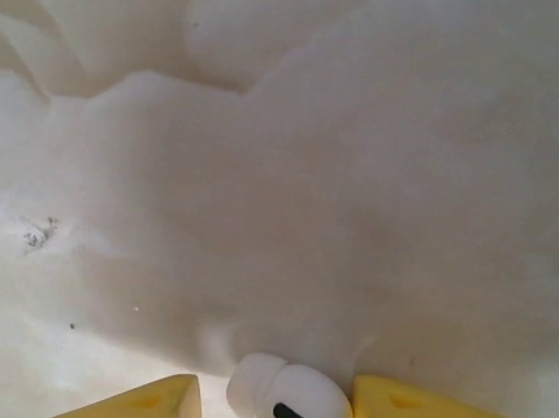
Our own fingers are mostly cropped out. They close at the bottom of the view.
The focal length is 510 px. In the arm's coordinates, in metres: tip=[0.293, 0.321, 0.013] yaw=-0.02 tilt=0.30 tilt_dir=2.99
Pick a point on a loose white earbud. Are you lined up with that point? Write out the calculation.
Loose white earbud: pixel (293, 412)
Going straight down, the gripper lands at: (276, 399)
Offset right in the picture ≈ 0.004 m
Offset up in the picture ≈ 0.003 m
Picture right, in the arm's axes = (cos(yaw), sin(yaw)) = (cos(-0.02), sin(-0.02)) = (1.000, -0.020)
Picture up, in the arm's axes = (-sin(yaw), cos(yaw)) = (0.020, 1.000)
Move = offset right × picture right + offset up × picture up = 0.004 × (1.000, -0.020) + 0.003 × (0.020, 1.000) = (0.004, 0.003) m
New position = tip + move = (0.293, 0.321) + (0.004, 0.003) = (0.297, 0.324) m
Distance to move = √(0.004² + 0.003²) = 0.005 m
Lined up (within 0.02 m)? 0.005 < 0.02, so yes
